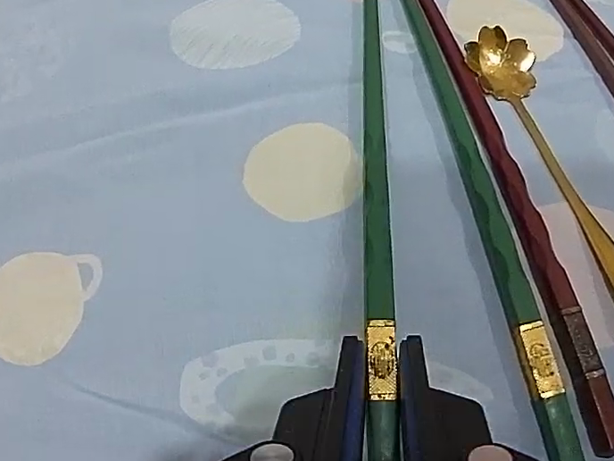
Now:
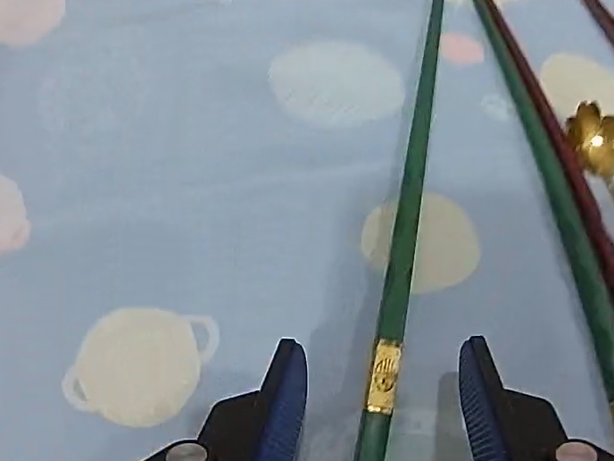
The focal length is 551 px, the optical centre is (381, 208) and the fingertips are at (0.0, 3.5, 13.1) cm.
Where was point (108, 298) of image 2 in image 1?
[10, 246]
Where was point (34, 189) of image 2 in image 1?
out of view
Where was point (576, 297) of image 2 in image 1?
[473, 223]
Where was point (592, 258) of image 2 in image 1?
[490, 180]
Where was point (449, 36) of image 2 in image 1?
out of view
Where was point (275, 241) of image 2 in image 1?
[161, 181]
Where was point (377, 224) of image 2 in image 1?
[261, 158]
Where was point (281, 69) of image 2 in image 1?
[184, 23]
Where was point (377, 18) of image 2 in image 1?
out of view
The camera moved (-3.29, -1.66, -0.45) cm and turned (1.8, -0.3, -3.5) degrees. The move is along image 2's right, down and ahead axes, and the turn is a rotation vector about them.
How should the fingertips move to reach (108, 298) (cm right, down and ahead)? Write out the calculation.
Same point in image 1: (10, 246)
Lens distortion: too large to triangulate
Depth ≈ 14.1 cm
Right of the camera ≈ -7.8 cm
Down from the camera ≈ 2.6 cm
From the fingertips = (right, down, depth) - fingertips = (-7.8, 2.6, 14.1) - (0.0, 3.5, 13.1) = (-7.8, -0.9, 1.0) cm
Is that point where the fingertips would close? no
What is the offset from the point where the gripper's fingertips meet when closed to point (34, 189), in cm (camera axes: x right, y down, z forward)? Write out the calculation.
Same point in image 1: out of view, so can't triangulate
Depth ≈ 15.6 cm
Right of the camera ≈ -11.5 cm
Down from the camera ≈ -0.6 cm
From the fingertips = (right, down, depth) - fingertips = (-11.5, -0.6, 15.6) - (0.0, 3.5, 13.1) = (-11.5, -4.1, 2.5) cm
Is that point where the fingertips would close? no
